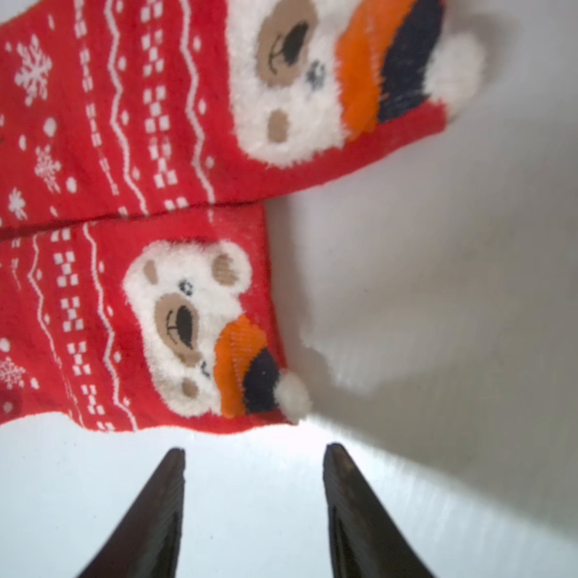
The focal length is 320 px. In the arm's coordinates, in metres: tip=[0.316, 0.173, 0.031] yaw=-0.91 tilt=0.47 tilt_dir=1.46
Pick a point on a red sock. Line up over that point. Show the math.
Red sock: at (114, 107)
Where the gripper would land: (268, 426)
Offset right in the picture: about -0.050 m
Offset up in the picture: about 0.102 m
Picture right, in the arm's axes = (cos(yaw), sin(yaw)) = (cos(-0.91), sin(-0.91)) = (0.614, -0.790)
Picture up, in the arm's axes = (-sin(yaw), cos(yaw)) = (0.790, 0.614)
Move = offset right * picture right + offset up * picture up = -0.050 * (0.614, -0.790) + 0.102 * (0.790, 0.614) = (0.050, 0.102) m
Goal = tip + move = (0.316, 0.173) + (0.050, 0.102) = (0.366, 0.275) m
Length of the move = sqrt(0.050^2 + 0.102^2) = 0.114 m
Lined up to begin with (within 0.02 m)? 0.114 >= 0.02, so no
